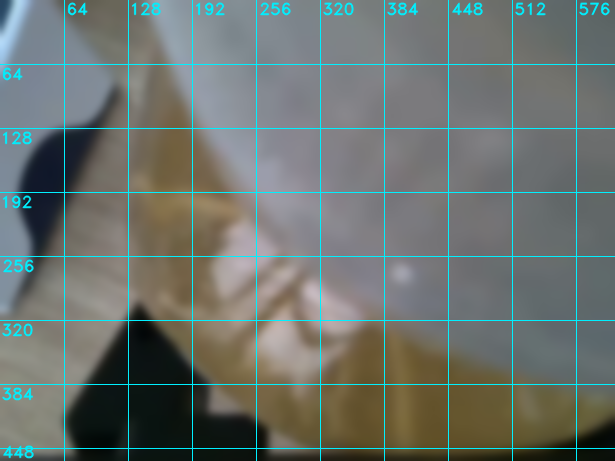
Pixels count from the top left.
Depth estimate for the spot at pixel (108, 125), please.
Roughly 0.186 m.

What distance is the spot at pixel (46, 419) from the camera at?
Roughly 0.161 m.

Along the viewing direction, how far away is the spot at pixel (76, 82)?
Roughly 0.168 m.

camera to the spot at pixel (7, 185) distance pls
Roughly 0.150 m.

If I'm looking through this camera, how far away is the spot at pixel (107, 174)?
Roughly 0.182 m.

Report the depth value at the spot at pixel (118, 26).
Roughly 0.197 m.

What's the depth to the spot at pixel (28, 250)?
Roughly 0.166 m.

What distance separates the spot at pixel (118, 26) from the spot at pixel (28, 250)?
Roughly 0.110 m.

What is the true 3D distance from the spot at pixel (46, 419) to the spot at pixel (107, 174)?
Roughly 0.100 m.

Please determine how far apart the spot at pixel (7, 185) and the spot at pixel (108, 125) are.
Roughly 0.051 m.

